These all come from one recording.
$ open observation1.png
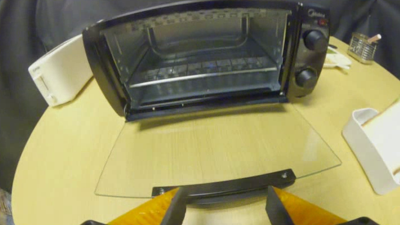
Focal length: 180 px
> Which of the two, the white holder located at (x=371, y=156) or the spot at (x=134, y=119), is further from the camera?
The spot at (x=134, y=119) sits farther back.
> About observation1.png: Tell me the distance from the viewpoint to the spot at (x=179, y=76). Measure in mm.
Depth: 272 millimetres.
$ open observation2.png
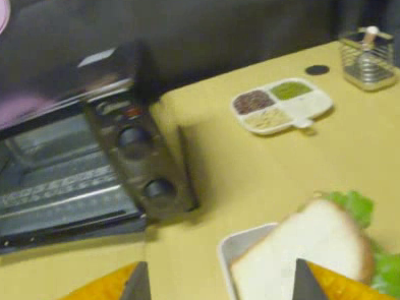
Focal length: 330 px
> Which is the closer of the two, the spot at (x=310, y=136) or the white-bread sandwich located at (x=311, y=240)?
The white-bread sandwich located at (x=311, y=240), I think.
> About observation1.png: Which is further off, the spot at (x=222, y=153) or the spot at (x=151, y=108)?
Probably the spot at (x=151, y=108).
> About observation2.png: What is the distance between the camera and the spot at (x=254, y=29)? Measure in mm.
Somewhere near 704 millimetres.
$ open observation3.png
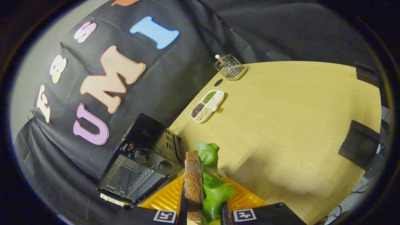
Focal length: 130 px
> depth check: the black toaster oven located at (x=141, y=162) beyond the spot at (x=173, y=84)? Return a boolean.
false
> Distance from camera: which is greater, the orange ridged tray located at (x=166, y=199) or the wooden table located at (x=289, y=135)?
I'd go with the wooden table.
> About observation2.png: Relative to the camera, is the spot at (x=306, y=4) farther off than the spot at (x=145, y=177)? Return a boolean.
true
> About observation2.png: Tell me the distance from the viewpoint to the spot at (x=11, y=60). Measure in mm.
693 millimetres.
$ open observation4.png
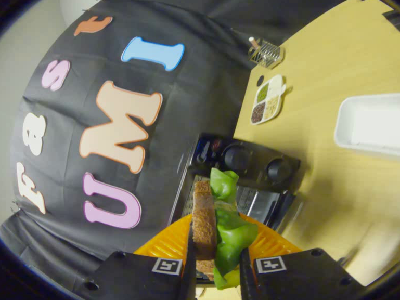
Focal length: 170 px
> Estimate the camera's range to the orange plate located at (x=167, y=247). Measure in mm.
Roughly 87 millimetres.
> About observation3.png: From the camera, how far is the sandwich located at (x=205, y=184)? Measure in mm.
The camera is 91 millimetres from the sandwich located at (x=205, y=184).
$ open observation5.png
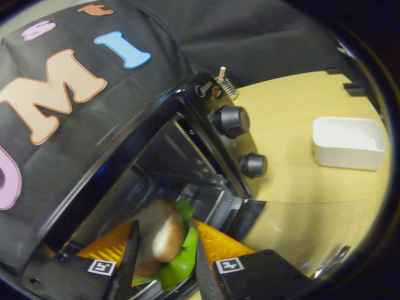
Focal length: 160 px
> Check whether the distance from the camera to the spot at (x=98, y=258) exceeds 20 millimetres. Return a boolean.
true
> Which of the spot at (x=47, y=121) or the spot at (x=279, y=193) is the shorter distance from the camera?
Closer: the spot at (x=279, y=193)
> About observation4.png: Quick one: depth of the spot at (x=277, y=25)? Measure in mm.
550 millimetres or so.
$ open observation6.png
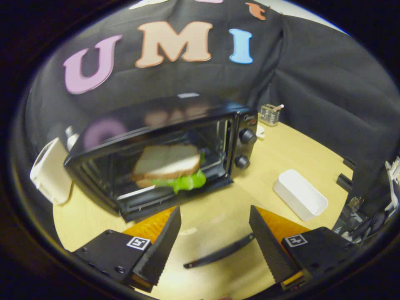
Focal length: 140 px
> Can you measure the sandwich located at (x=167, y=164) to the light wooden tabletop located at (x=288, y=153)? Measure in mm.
Just about 400 millimetres.
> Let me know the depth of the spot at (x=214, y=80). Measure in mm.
Maybe 611 millimetres.
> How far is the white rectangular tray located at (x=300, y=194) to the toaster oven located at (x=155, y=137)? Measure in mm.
It comes to 300 millimetres.
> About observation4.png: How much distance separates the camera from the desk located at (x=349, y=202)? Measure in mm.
Roughly 157 millimetres from the viewpoint.
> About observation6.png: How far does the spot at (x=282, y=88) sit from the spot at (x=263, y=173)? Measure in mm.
~857 millimetres
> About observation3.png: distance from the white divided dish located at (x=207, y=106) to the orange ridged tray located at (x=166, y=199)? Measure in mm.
Roughly 406 millimetres.
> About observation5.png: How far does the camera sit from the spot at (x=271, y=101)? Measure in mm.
415 millimetres or so.
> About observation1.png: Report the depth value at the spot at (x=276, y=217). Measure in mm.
It's roughly 95 millimetres from the lens.
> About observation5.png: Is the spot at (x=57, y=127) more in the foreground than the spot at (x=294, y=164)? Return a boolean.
false
